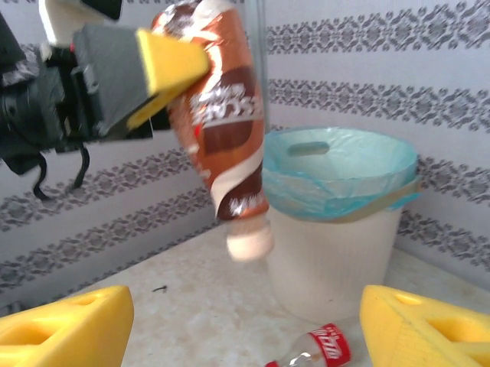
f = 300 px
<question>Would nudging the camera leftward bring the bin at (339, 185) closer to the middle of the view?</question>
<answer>no</answer>
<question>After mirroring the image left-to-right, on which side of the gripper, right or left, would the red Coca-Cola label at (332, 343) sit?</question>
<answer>left</answer>
